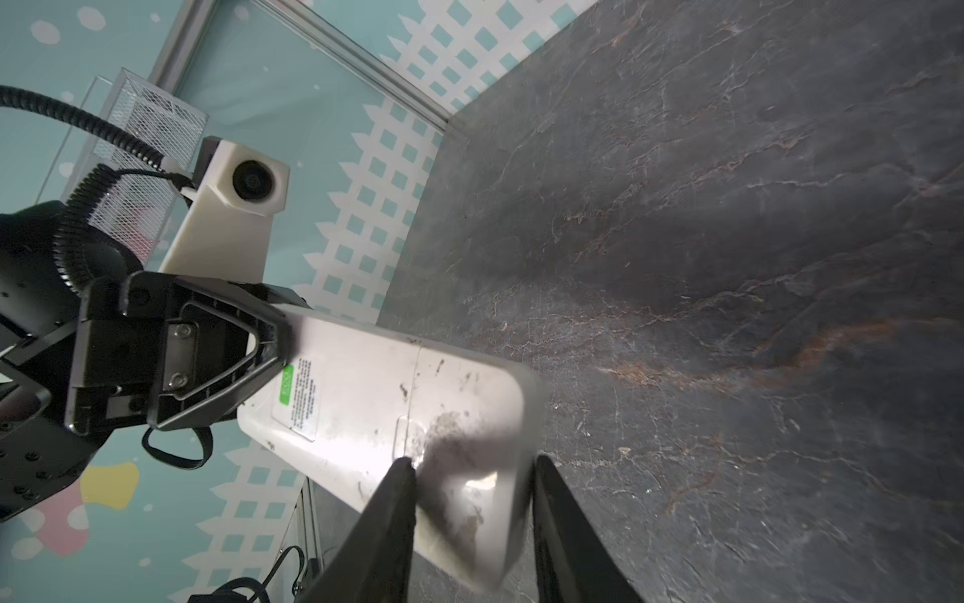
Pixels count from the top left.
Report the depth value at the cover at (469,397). Close to 9 centimetres.
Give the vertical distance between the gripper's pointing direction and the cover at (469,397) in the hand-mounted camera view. Around 2 centimetres up, I think.
